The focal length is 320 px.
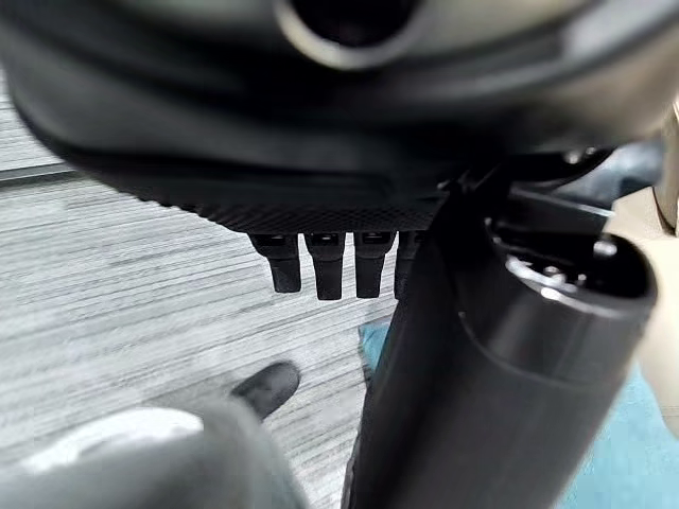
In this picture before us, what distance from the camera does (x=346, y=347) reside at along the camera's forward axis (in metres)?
0.608

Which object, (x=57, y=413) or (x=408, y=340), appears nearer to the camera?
(x=408, y=340)

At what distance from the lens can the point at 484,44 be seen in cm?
4.1

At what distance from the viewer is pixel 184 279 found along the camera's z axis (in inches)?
22.38

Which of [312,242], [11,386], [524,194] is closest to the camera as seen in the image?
[524,194]

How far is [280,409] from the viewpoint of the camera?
22.03 inches

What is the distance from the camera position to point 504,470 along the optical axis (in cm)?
6.5

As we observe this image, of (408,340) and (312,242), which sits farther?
(312,242)

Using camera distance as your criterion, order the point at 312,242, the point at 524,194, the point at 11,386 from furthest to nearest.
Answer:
the point at 11,386 > the point at 312,242 > the point at 524,194

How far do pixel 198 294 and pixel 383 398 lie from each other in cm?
56.3

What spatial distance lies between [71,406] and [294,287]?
555 mm

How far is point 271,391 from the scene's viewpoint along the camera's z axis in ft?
1.681

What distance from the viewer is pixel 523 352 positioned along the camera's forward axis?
0.184 ft

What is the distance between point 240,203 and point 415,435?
0.213 feet

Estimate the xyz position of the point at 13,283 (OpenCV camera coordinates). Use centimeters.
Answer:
(-55.0, 2.7, 51.0)

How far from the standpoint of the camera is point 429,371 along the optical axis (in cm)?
6.8

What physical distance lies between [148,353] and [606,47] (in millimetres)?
641

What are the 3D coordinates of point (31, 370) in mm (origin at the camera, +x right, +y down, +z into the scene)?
(-502, 161, 491)

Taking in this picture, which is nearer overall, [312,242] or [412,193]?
[412,193]

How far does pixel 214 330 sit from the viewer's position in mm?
562

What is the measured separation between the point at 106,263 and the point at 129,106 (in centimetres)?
63.2

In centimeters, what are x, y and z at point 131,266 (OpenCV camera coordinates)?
(-38.6, 0.0, 55.3)

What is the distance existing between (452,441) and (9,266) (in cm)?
73.5
